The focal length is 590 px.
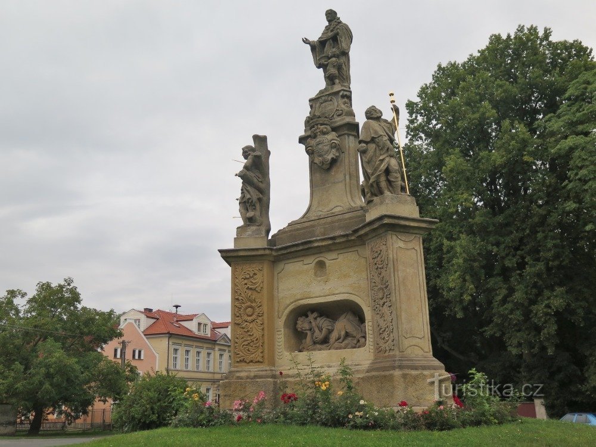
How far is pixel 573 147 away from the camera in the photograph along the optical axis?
17562mm

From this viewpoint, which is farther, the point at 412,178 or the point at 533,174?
the point at 412,178

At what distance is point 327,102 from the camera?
40.7 ft

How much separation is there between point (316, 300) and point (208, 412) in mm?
2754

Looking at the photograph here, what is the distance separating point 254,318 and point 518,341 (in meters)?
11.1

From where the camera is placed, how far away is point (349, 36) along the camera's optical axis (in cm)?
1289

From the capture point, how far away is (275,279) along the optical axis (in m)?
11.5

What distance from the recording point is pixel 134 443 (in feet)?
26.3

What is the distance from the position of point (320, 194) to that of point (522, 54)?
1385cm

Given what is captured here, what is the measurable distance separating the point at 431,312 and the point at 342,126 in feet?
45.6

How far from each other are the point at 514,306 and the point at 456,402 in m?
10.5

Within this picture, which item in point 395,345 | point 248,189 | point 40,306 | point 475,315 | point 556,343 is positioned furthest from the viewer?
point 40,306

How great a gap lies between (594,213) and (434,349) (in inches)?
418

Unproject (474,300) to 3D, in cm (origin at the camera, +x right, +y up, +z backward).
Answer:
(651, -283, -2198)

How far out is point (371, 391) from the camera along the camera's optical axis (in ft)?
30.3

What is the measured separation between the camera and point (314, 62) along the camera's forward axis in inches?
513

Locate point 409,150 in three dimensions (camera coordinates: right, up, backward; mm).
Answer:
(4687, 3062, -24953)

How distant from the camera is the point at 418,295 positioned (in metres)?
9.62

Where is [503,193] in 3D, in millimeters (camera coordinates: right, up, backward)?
(7462, 1069, -21562)

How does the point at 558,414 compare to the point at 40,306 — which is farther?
the point at 40,306

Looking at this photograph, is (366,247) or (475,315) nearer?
(366,247)

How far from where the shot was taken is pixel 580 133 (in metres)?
18.1

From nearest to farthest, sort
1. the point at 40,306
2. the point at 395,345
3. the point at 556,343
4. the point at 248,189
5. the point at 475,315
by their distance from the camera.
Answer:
1. the point at 395,345
2. the point at 248,189
3. the point at 556,343
4. the point at 475,315
5. the point at 40,306
